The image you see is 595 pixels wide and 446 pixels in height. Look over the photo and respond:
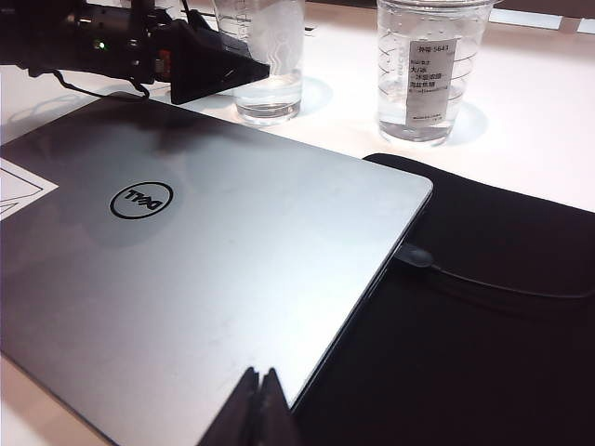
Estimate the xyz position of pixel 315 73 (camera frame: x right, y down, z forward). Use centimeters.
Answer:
(1.5, -17.3, 49.6)

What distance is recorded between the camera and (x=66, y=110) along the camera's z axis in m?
0.437

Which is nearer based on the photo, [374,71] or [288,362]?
[288,362]

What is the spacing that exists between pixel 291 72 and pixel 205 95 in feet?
0.261

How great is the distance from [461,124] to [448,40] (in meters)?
0.112

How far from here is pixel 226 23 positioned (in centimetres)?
34.7

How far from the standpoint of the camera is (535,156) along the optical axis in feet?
1.150

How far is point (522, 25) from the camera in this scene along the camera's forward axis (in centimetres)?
60.7

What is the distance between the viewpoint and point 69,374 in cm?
18.9

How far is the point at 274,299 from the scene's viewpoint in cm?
21.5

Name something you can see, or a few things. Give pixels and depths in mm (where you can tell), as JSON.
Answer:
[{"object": "coffee cup", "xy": [270, 55], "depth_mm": 357}, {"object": "cable", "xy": [493, 283]}, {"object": "laptop", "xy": [204, 278], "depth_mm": 228}, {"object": "black mat", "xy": [483, 334], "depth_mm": 216}]

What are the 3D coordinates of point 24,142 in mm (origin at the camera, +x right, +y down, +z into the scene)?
(-228, -65, 347)

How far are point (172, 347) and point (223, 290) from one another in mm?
38

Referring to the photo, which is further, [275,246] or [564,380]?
[275,246]

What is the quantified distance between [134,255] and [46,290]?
0.047 m

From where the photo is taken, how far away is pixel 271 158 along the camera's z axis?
314 mm

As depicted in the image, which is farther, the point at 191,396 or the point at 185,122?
the point at 185,122

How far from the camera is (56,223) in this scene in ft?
0.877
